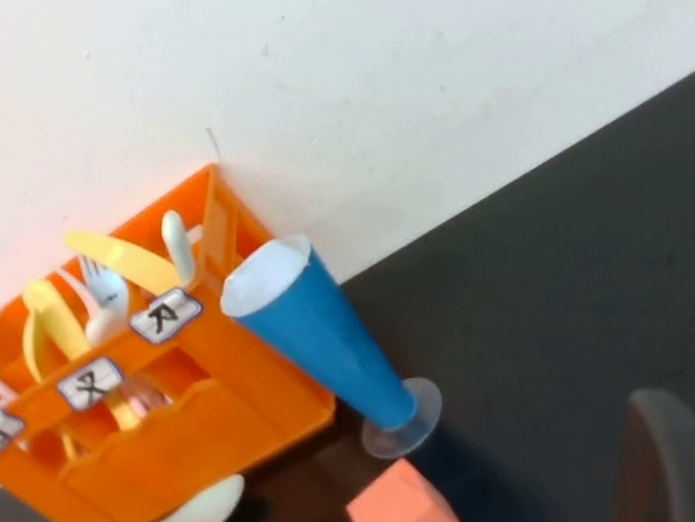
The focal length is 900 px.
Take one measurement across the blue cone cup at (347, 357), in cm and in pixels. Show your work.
True size ≈ 14.1 cm
Edge pixels: (248, 258), (425, 435)
Size in the image = √((425 - 248)² + (435 - 258)²) = 250 px
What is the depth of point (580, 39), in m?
0.569
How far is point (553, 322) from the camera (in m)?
0.501
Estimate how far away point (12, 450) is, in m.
0.538
